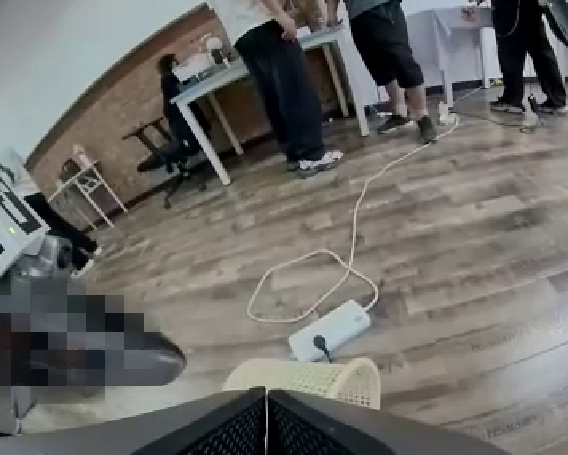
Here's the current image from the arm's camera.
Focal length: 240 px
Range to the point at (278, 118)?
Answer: 140.3 centimetres.
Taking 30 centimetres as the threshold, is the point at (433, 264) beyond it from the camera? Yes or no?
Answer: Yes.
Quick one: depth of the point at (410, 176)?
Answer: 111.4 centimetres.
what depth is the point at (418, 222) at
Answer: 84.7 centimetres.
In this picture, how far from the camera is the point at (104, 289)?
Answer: 137.5 centimetres.
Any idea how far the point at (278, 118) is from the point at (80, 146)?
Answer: 249.4 centimetres.
